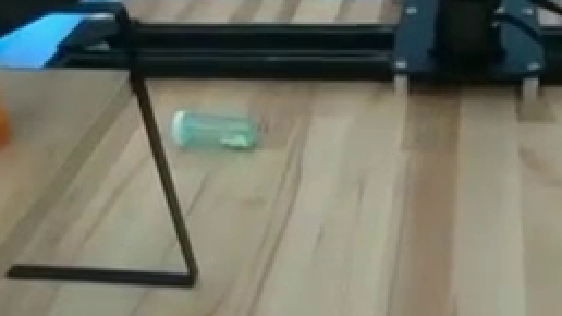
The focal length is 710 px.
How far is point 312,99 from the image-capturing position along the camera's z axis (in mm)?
623

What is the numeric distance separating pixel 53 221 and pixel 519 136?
356 mm

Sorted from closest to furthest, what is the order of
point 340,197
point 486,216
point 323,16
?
point 486,216
point 340,197
point 323,16

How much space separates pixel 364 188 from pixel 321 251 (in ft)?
0.238

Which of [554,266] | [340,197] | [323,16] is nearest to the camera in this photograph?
[554,266]

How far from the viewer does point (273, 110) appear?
61.3cm

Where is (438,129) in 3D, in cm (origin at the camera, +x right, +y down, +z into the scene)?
(12.7, -2.2, 56.2)

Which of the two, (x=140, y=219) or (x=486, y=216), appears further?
(x=140, y=219)

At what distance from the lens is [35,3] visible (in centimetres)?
27.4

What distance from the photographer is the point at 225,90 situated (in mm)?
651

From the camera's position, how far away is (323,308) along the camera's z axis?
0.416 metres

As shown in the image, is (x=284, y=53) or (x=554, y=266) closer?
(x=554, y=266)

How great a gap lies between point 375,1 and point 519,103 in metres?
0.241

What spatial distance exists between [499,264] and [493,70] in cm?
21.2

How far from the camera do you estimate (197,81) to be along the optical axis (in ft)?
2.204

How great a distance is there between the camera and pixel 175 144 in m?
0.583

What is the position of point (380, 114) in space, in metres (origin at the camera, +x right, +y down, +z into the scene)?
(0.084, -0.035, 0.591)

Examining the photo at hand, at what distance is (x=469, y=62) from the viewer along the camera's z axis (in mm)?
595

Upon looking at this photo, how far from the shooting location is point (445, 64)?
1.959ft

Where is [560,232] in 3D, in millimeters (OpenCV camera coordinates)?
(184, 48, 447)

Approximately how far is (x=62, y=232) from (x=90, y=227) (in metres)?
0.020

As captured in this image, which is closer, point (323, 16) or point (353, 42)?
point (353, 42)

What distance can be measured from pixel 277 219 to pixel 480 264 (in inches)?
5.60
